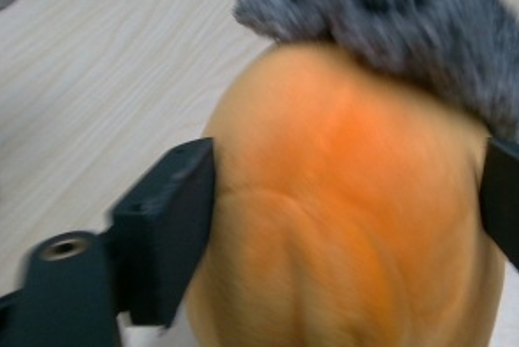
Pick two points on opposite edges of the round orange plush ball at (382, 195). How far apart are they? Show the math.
Actual span: about 6.3 cm
Endpoints: (217, 195), (477, 195)
Span in pixels = 477 - 217 = 260 px
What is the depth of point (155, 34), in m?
0.319
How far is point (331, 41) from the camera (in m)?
0.118
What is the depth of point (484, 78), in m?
0.111
